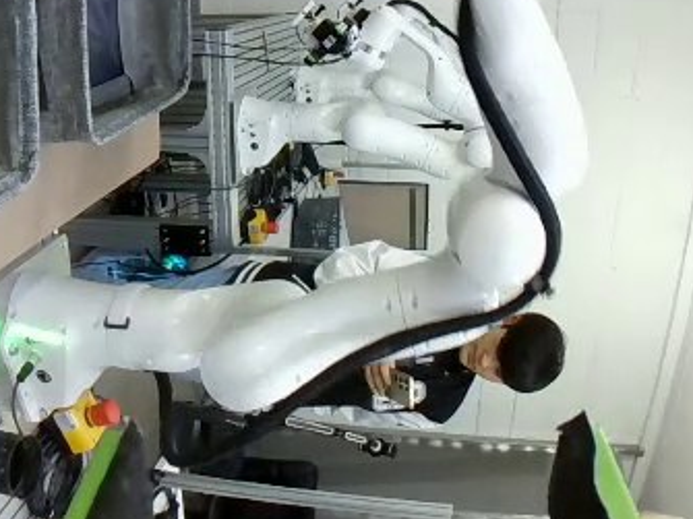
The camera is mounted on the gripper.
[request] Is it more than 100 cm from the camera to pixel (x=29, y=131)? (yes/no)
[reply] No.
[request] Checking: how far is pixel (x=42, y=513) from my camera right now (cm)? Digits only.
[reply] 102.7
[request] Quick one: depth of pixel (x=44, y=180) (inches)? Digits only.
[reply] 29.7
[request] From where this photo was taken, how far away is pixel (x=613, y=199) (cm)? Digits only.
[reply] 338.7
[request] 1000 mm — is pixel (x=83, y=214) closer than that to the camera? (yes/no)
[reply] No.
